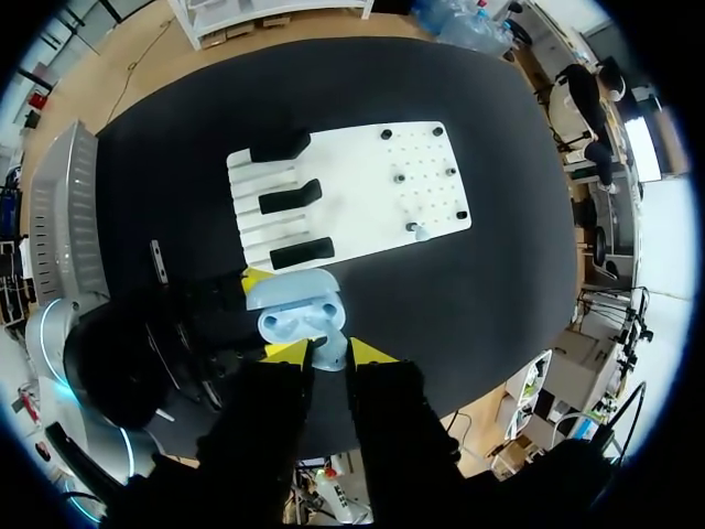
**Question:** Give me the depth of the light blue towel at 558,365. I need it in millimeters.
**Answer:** Not in view

